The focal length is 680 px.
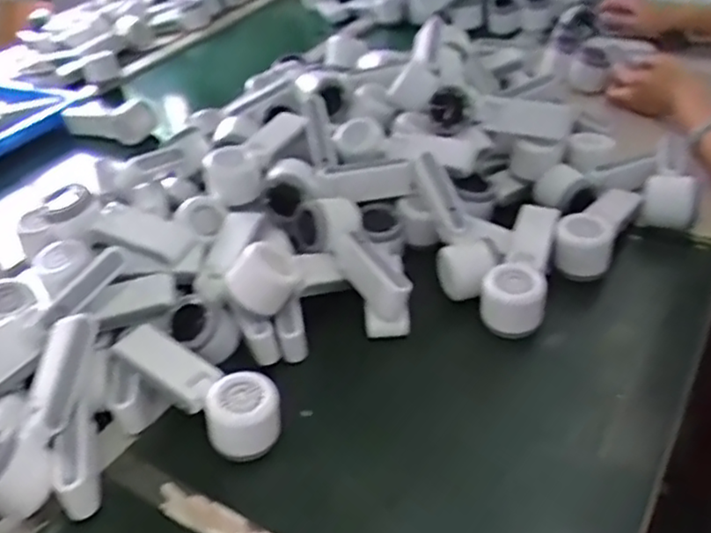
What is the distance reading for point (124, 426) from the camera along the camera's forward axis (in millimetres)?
605

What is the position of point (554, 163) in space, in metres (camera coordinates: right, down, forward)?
(0.233, -0.121, 0.790)

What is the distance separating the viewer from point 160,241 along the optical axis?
0.706 meters

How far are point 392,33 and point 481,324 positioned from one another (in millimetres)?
715

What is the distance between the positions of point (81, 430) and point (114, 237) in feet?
0.706

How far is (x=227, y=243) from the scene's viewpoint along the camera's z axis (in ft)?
2.296

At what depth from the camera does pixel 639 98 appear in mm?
979

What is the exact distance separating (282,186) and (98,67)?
2.340 ft

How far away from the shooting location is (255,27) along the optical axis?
1.734 metres

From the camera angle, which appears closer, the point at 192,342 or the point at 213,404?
the point at 213,404

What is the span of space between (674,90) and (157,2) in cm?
113.7

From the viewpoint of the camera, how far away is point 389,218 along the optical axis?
0.765m

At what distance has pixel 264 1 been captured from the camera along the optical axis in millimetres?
1657

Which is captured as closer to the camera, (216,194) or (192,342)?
(192,342)

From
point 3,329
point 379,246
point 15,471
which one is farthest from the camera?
point 379,246

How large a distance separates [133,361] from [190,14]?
1074mm

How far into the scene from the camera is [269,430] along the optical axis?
0.569 m

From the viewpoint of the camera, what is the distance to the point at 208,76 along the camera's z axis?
1891 millimetres

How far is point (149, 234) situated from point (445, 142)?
0.332 m

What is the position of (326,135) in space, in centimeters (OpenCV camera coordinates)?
(-3.3, -15.4, 79.2)

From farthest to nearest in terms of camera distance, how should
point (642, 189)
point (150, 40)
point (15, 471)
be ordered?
point (150, 40) → point (642, 189) → point (15, 471)

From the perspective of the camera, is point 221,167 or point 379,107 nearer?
point 221,167

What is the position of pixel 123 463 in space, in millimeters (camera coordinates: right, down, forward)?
(-200, 170, 585)
